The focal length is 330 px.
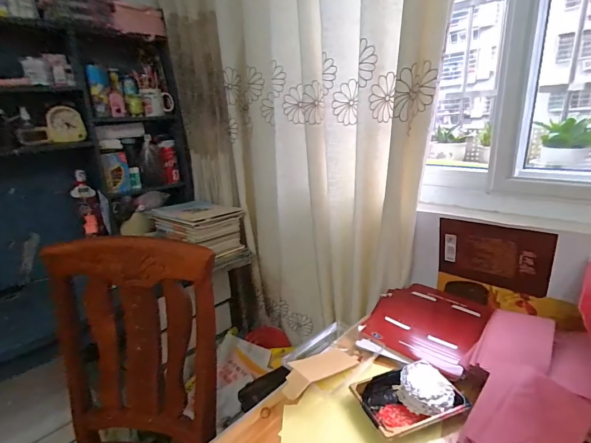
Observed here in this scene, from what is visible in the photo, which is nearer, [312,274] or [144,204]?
[312,274]

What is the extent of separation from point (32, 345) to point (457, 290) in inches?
50.55

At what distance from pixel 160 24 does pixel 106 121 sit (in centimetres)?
42.9

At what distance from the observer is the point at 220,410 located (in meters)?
1.11

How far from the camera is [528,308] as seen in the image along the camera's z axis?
75.6cm

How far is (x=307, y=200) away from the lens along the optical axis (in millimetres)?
1025

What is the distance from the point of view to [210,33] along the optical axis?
3.696 feet

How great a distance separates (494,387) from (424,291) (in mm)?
363

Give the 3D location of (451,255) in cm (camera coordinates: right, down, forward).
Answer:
(39.6, 8.8, 84.6)

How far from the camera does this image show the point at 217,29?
107.9 centimetres

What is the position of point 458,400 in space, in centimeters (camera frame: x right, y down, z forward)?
(26.5, 29.1, 54.2)

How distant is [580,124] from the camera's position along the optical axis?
1.00 metres

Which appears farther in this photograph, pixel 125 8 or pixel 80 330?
pixel 125 8

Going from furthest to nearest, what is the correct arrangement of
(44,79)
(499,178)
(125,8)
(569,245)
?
(125,8), (44,79), (499,178), (569,245)

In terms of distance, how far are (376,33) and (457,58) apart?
0.75 m

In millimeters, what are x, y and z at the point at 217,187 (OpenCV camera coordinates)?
(-312, -138, 1332)

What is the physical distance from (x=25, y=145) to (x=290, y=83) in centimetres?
85.0

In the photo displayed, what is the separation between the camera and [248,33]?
1036mm

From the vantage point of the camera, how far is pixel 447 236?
0.84 metres

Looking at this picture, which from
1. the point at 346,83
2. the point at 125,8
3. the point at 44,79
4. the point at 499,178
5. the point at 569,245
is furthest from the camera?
the point at 125,8

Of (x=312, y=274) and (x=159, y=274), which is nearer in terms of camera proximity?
(x=159, y=274)

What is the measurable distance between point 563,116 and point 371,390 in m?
1.16

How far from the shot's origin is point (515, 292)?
0.77m
